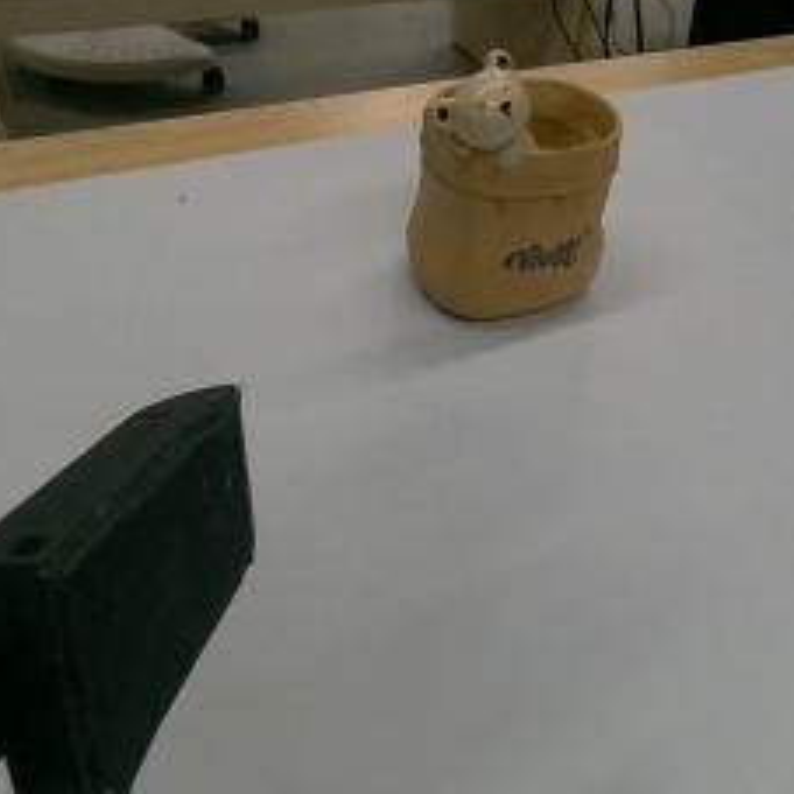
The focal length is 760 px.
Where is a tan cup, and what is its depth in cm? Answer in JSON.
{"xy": [505, 232], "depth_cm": 29.0}
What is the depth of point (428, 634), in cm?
21.9
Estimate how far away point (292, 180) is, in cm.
39.3
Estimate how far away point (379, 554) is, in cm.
23.6
